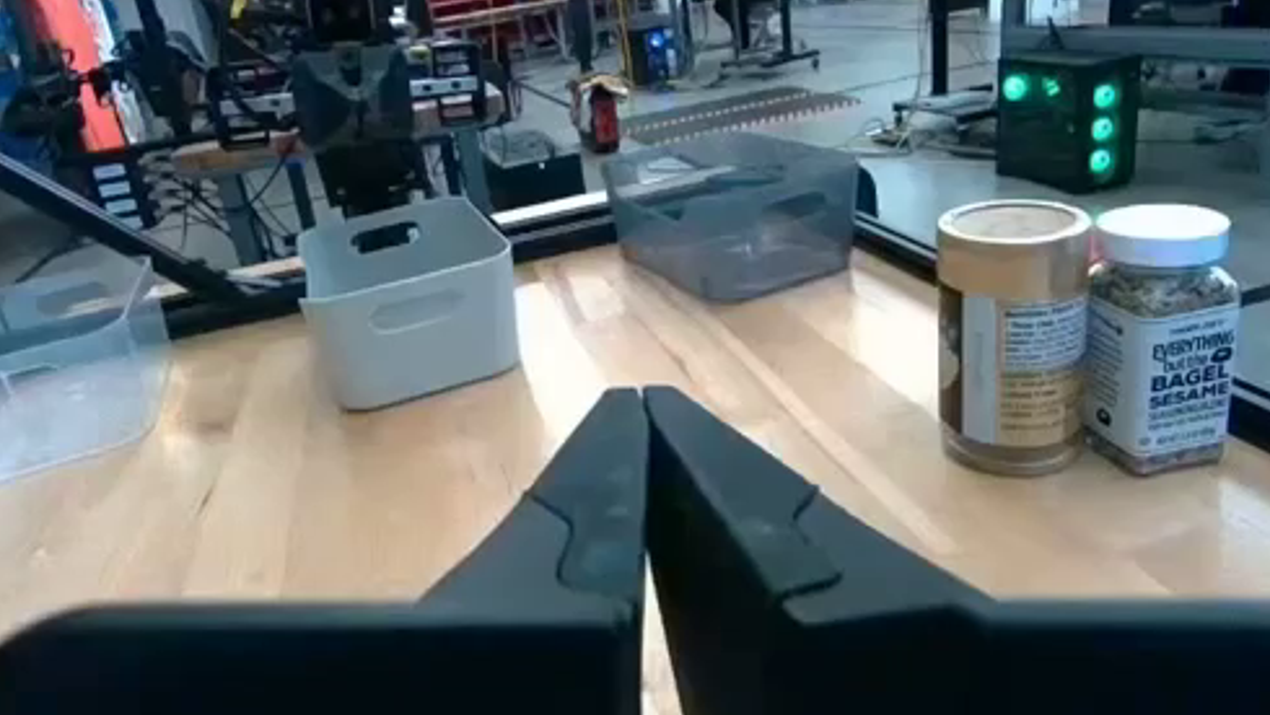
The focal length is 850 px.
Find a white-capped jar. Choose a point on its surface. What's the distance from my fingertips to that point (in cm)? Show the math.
Where the fingertips would meet: at (639, 433), depth ≈ 10.9 cm
White-capped jar: at (1162, 286), depth ≈ 33.2 cm
Ahead = object depth - fingertip depth = 33.2 - 10.9 = 22.3 cm
Right of the fingertips ≈ 23.0 cm
Down from the fingertips ≈ -2.0 cm
Total distance = √(ahead² + right² + down²) = √(22.3² + 23.0² + (-2.0)²) = 32.1 cm
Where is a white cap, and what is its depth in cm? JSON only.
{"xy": [1157, 234], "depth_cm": 32.5}
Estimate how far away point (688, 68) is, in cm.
469.2
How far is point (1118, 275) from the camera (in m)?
0.349
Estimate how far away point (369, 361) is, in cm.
52.3
